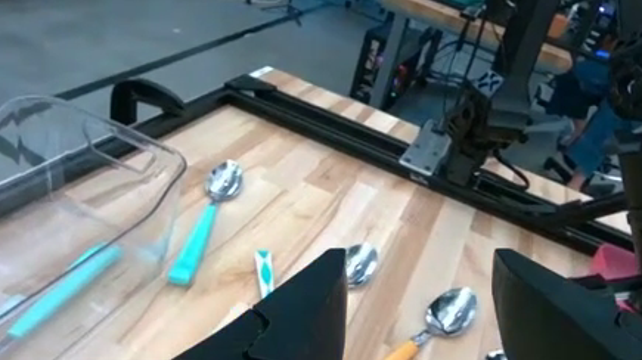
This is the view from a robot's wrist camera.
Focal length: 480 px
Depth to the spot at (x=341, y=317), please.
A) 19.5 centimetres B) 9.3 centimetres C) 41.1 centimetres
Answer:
B
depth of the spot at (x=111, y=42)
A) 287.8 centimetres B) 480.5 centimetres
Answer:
A
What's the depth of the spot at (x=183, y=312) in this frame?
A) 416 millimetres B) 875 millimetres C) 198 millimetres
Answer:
A
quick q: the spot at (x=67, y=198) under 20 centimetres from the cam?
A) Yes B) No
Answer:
B
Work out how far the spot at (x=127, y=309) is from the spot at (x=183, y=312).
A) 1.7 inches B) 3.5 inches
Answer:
A
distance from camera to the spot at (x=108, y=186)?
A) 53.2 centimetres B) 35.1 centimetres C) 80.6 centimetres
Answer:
A
